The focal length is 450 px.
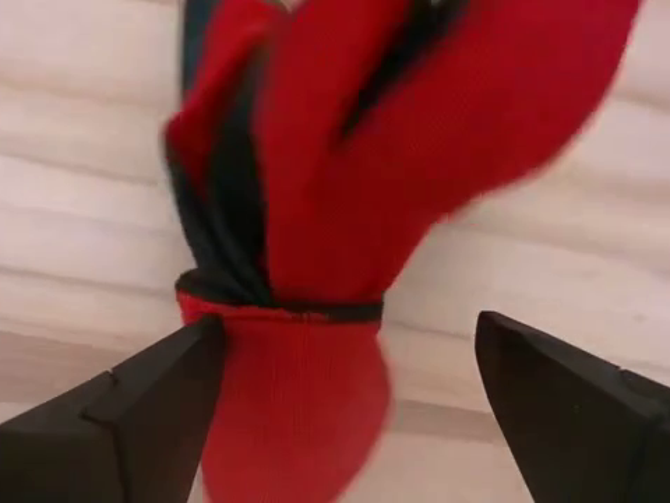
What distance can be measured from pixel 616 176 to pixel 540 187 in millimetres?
25

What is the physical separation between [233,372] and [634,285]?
0.140 meters

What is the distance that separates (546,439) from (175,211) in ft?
0.397

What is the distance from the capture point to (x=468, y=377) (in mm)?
165

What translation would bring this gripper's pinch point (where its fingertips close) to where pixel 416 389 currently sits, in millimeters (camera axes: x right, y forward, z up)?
(25, 55, -30)

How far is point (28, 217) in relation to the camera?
14.5 cm

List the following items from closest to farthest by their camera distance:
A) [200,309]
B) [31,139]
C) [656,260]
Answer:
[200,309] < [31,139] < [656,260]

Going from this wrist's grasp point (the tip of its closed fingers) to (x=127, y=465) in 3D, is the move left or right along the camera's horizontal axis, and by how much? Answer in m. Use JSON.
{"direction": "left", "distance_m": 0.033}

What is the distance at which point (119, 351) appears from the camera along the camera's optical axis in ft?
0.509

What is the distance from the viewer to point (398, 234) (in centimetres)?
9.9

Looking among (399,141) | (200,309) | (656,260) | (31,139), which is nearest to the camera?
(399,141)

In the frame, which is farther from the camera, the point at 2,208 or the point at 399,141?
the point at 2,208

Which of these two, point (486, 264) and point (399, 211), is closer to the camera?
point (399, 211)

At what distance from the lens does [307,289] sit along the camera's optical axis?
4.12 inches

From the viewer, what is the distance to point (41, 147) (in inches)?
5.55

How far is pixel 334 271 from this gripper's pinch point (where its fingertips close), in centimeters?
1.7

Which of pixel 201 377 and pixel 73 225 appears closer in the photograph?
pixel 201 377

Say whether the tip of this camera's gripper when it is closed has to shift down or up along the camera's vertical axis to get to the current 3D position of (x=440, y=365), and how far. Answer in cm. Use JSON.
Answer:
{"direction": "down", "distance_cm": 2.1}

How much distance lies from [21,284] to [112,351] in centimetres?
3.8

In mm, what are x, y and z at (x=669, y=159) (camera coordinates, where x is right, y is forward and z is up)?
(110, 154, 30)

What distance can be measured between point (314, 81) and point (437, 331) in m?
0.106

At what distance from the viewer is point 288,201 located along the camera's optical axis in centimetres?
9.3

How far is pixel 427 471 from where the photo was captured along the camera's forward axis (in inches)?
6.73

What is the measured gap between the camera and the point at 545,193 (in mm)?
154

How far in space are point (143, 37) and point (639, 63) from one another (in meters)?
0.156

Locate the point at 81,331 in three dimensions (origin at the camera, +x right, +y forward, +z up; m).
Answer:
(-0.089, 0.153, -0.028)

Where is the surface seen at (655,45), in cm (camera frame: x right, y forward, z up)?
(10.0, 14.7, 6.4)
